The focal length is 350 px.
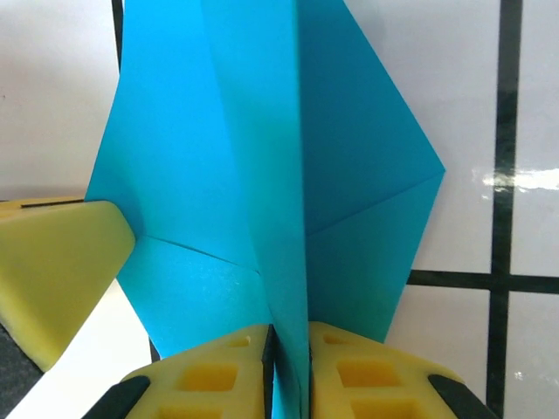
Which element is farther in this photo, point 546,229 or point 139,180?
point 139,180

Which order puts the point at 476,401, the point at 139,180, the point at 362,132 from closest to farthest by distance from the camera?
1. the point at 476,401
2. the point at 362,132
3. the point at 139,180

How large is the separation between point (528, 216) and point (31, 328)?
11.0 centimetres

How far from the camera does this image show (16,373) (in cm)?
7.2

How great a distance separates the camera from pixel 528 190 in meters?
0.074

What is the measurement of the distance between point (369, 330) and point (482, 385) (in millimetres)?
29

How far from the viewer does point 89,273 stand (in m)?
0.088

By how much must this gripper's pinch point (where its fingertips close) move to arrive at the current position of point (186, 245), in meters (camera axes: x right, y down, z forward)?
(-0.029, -0.025, 0.007)

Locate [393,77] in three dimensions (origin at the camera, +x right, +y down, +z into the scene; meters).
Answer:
(0.026, -0.031, 0.079)

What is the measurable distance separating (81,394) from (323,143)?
0.135 meters

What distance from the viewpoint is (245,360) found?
0.227 ft

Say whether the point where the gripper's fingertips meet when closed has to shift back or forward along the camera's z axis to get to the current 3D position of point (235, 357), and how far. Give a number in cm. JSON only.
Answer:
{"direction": "back", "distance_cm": 2.2}

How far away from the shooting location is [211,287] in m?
0.099

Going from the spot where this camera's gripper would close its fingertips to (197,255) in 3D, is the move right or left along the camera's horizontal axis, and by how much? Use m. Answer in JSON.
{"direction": "left", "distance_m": 0.025}

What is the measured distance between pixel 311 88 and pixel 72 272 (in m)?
0.073

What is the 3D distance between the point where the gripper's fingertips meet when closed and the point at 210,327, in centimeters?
2.4

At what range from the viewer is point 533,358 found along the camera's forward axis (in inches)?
3.09

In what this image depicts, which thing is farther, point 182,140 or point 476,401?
point 182,140

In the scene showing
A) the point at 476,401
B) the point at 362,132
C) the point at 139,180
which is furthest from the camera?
the point at 139,180

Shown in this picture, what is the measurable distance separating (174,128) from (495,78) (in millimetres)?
79

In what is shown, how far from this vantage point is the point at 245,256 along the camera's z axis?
0.312 feet

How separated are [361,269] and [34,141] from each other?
12.0 cm

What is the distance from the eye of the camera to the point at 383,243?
8.4cm

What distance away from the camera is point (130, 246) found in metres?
0.106

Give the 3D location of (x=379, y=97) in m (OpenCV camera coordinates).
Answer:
(0.023, -0.027, 0.079)

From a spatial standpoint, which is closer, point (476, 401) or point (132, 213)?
point (476, 401)

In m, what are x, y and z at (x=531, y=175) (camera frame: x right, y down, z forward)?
(0.054, -0.008, 0.073)
